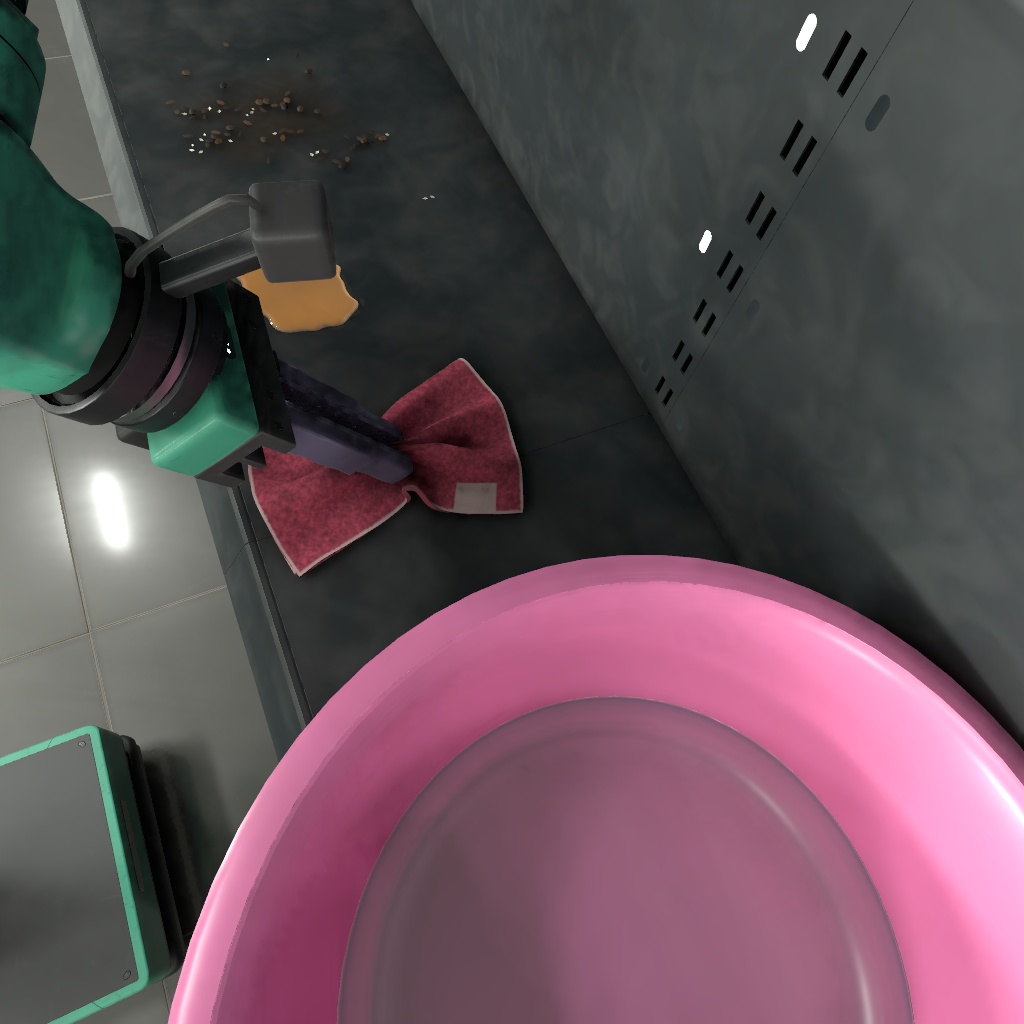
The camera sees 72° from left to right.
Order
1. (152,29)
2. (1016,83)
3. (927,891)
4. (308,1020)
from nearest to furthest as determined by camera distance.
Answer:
(1016,83)
(308,1020)
(927,891)
(152,29)

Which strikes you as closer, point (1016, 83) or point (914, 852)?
point (1016, 83)

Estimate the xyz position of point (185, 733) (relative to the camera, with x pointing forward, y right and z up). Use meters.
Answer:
(1.364, -0.636, -0.431)

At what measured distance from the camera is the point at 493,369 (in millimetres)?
447

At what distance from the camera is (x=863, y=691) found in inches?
11.23

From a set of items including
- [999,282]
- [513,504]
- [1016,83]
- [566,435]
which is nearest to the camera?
[1016,83]

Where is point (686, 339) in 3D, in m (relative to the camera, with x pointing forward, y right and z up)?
(0.388, 0.097, 0.096)

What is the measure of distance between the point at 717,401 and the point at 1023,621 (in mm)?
177

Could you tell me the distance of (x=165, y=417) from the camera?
0.839 ft

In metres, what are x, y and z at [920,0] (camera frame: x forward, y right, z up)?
(0.217, 0.126, 0.158)

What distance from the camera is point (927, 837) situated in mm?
292

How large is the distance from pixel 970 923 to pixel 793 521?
0.593ft

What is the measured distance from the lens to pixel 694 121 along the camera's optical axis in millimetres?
327

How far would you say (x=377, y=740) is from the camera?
25.1cm

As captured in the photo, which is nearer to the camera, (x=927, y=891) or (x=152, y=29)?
(x=927, y=891)

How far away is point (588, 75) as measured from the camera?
39.2cm

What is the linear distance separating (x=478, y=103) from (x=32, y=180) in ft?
1.37

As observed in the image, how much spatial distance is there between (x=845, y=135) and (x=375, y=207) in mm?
331

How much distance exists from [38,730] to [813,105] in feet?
5.19

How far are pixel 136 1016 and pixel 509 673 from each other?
52.31 inches

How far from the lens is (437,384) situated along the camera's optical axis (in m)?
0.43

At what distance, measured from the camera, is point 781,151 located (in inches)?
11.24

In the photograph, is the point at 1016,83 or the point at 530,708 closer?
the point at 1016,83
